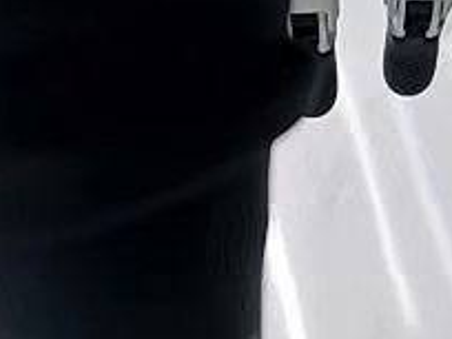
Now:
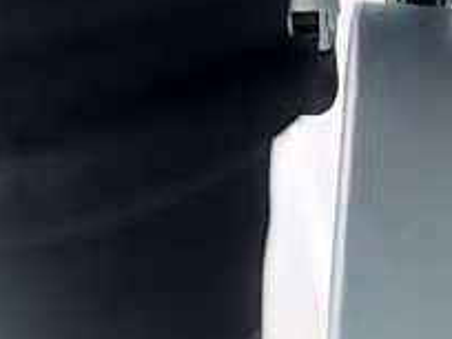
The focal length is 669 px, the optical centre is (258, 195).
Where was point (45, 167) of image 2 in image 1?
on the gripper
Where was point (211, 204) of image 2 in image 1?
on the gripper
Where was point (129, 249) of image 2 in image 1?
on the gripper
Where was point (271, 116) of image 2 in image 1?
on the gripper
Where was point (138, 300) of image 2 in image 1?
on the gripper
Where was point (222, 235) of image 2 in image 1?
on the gripper
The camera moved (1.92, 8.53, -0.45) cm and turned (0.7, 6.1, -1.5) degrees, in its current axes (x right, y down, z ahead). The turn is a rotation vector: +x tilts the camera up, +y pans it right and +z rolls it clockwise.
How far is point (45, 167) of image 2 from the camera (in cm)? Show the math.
In image 1: it moves with the camera, so can't triangulate
Depth ≈ 5.1 cm
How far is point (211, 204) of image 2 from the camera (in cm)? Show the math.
In image 1: it moves with the camera, so can't triangulate
Depth ≈ 5.8 cm
